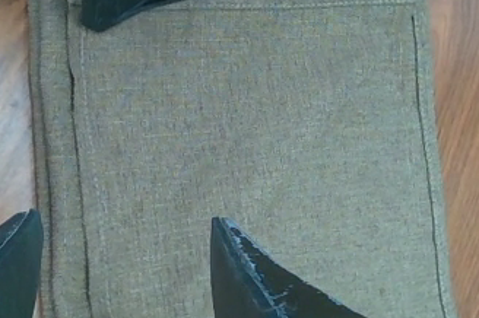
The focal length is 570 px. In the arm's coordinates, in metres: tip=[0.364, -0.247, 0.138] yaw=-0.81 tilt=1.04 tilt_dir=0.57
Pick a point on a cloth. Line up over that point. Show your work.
Cloth: at (267, 104)
Where the gripper would land: (52, 229)
Gap right in the image ≈ 0.114 m
Gap up in the image ≈ 0.066 m
Image right, in the arm's axes = (cos(yaw), sin(yaw)) = (cos(-0.81), sin(-0.81)) = (0.689, -0.724)
Image up, in the arm's axes = (-sin(yaw), cos(yaw)) = (0.724, 0.689)
Move = gap right * image right + gap up * image up = 0.114 * (0.689, -0.724) + 0.066 * (0.724, 0.689) = (0.126, -0.037) m
Target = tip + move = (0.364, -0.247) + (0.126, -0.037) = (0.490, -0.284) m
Distance to move = sqrt(0.126^2 + (-0.037)^2) = 0.131 m
Lined up before the move (within 0.02 m)? 0.131 >= 0.02, so no
